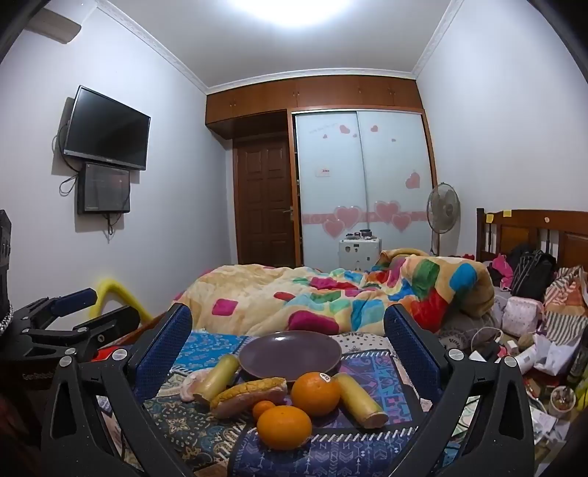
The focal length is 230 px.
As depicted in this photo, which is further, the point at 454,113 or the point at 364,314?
the point at 454,113

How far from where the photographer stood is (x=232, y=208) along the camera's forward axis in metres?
3.063

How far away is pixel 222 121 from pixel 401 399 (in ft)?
9.334

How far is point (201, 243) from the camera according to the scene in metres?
2.366

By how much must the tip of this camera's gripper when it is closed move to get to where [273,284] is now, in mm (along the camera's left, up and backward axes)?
(64, -156, -935)

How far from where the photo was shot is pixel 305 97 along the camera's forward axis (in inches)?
84.21

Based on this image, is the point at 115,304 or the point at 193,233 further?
the point at 193,233

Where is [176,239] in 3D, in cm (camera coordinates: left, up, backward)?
(101.2, 4.1, -190.9)

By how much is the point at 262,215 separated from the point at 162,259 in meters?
1.579

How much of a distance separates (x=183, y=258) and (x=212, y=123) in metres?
1.631

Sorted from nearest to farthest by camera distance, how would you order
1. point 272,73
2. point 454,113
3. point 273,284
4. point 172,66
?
1. point 273,284
2. point 454,113
3. point 172,66
4. point 272,73

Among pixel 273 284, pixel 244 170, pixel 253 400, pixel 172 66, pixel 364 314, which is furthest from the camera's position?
pixel 244 170

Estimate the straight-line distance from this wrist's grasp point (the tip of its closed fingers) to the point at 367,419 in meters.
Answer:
0.213

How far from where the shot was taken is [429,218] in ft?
5.214

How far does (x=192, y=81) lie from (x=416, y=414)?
2963 millimetres

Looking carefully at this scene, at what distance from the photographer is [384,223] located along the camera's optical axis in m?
2.152

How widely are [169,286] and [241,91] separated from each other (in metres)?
2.291

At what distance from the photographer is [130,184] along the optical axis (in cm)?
131.5

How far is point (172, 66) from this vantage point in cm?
152.2

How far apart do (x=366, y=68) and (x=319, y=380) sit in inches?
113.96

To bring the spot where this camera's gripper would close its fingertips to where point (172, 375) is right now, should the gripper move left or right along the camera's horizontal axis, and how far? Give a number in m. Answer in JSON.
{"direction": "left", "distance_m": 0.215}

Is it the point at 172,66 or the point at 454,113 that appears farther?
the point at 172,66

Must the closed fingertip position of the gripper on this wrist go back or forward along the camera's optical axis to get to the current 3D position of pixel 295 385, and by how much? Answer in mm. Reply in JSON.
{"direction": "forward", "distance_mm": 134}

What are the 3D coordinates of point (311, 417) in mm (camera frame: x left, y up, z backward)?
(-33, -238, -244)

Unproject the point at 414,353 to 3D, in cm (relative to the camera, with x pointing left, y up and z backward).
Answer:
(-5.5, -4.7, -7.8)

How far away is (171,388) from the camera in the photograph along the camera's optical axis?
293mm

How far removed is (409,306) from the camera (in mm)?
655
